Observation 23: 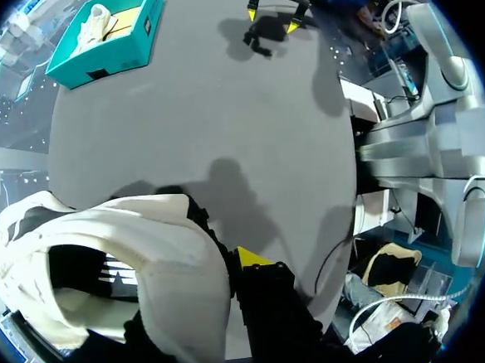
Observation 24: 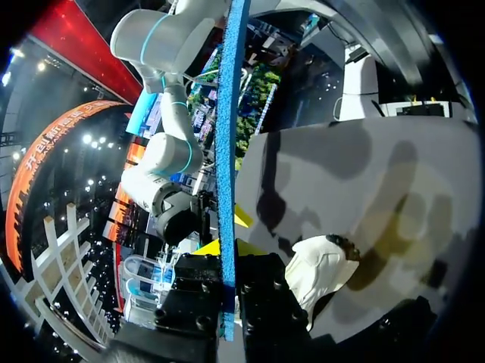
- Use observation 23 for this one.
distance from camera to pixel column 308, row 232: 45 cm.
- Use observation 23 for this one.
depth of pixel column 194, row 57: 38 cm.
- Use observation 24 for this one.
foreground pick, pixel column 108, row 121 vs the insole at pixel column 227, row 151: The insole at pixel column 227, row 151.
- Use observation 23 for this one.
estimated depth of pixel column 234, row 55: 40 cm.
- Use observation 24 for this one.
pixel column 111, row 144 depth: 397 cm.
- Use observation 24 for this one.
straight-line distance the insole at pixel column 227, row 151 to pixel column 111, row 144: 581 cm.
